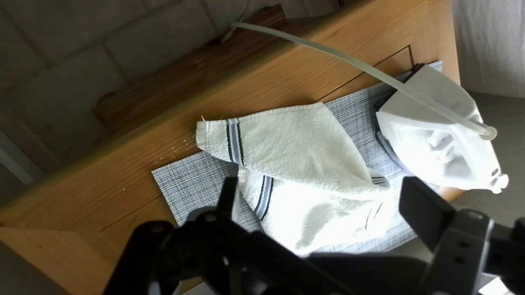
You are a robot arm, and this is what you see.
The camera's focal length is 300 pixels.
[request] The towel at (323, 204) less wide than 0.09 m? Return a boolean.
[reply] False
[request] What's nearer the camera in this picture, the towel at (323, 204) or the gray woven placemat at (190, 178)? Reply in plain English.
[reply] Depth-wise, of the towel at (323, 204) and the gray woven placemat at (190, 178), the nearer is the gray woven placemat.
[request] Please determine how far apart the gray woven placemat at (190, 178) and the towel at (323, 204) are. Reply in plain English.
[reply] From the gray woven placemat at (190, 178) to the towel at (323, 204) it is 20.2 cm.
